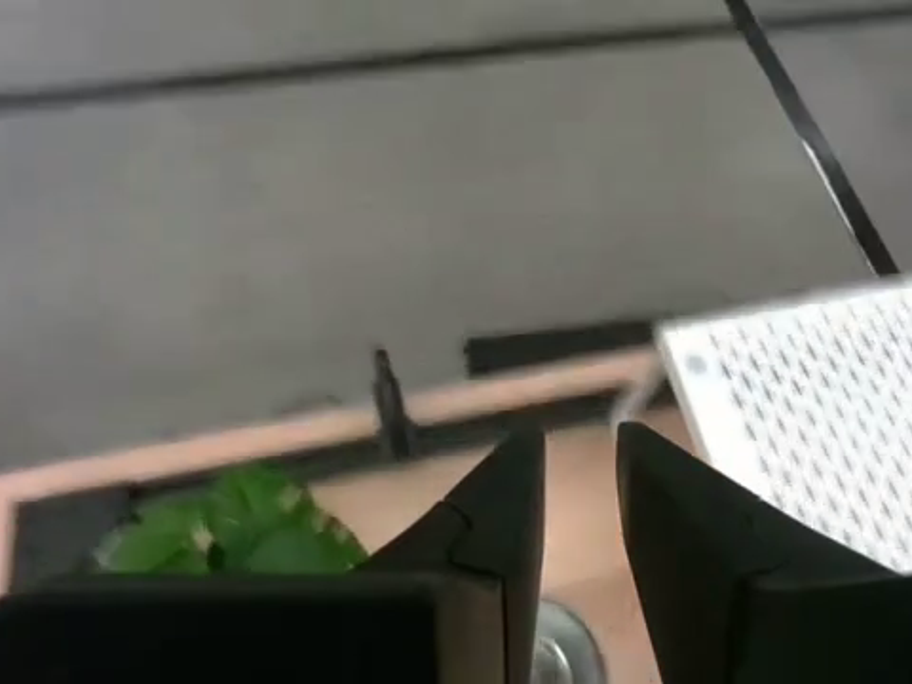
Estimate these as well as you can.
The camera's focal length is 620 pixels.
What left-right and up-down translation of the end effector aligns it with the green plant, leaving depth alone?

13.4 cm left / 11.2 cm down

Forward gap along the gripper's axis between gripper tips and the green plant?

13.2 cm

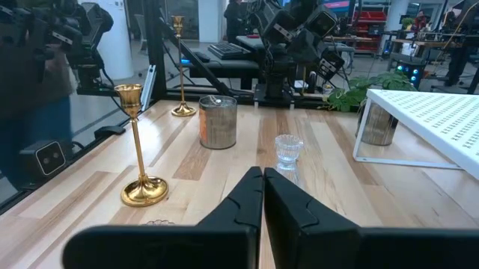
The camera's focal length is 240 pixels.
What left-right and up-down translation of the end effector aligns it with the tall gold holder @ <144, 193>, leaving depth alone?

14.9 cm left / 14.5 cm down

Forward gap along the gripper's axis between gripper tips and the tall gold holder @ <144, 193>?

20.0 cm

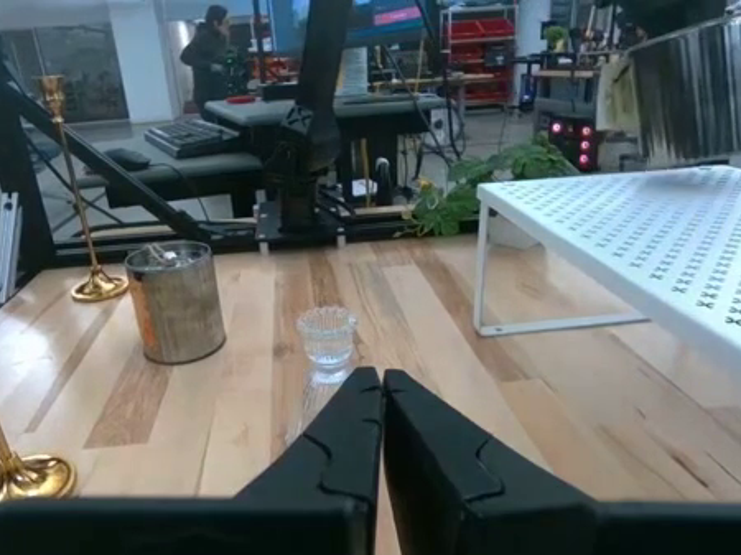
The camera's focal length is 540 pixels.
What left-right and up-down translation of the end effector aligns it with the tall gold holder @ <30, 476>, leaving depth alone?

20.0 cm left / 16.8 cm down

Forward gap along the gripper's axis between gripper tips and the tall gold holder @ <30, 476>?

17.8 cm

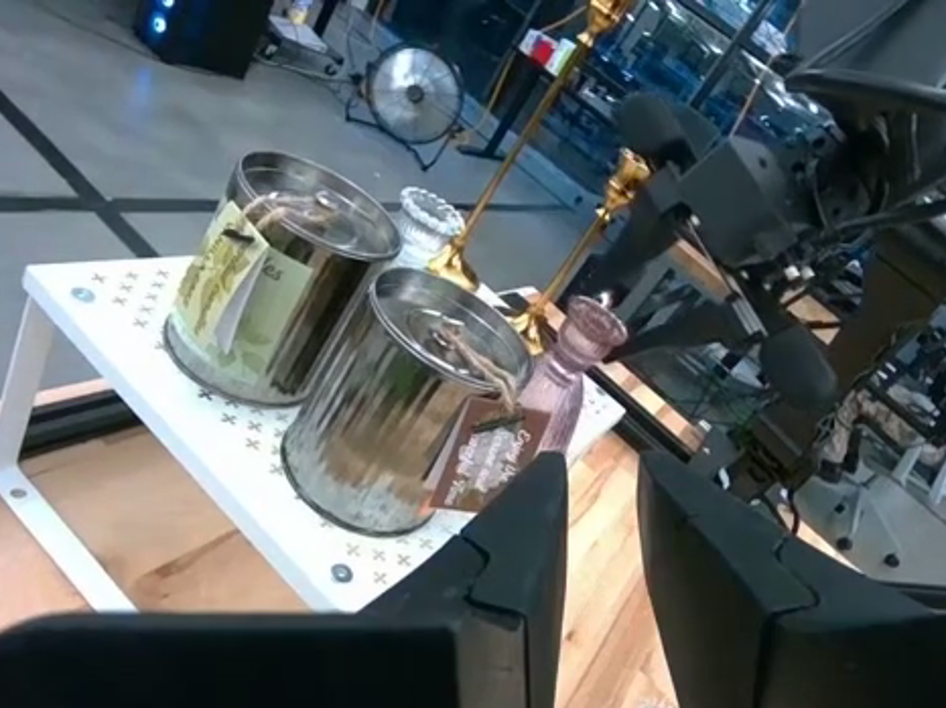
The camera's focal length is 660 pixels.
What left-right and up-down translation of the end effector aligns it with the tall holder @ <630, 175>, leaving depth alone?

3.6 cm right / 3.3 cm up

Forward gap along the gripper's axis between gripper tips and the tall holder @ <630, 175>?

29.2 cm

